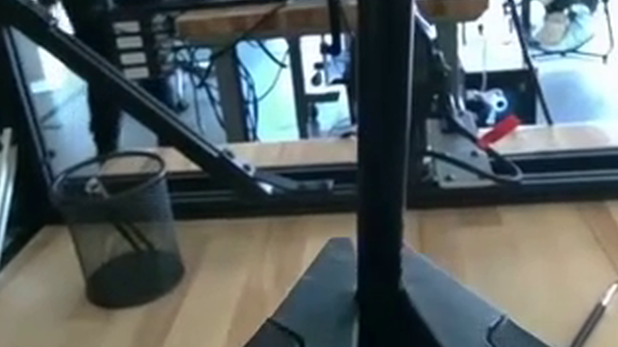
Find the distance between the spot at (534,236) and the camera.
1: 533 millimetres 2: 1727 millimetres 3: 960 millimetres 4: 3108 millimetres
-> 1: 533 millimetres
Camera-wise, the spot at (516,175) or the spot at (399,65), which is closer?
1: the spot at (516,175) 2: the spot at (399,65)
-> 2: the spot at (399,65)
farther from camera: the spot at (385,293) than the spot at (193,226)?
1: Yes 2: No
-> 2: No
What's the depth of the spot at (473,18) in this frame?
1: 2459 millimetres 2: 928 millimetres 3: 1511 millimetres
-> 3: 1511 millimetres
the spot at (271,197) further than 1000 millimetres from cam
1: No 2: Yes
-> 1: No
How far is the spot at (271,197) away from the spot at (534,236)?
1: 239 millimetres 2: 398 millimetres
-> 1: 239 millimetres
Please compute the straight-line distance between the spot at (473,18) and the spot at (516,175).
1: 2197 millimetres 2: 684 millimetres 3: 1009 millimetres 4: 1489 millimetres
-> 3: 1009 millimetres
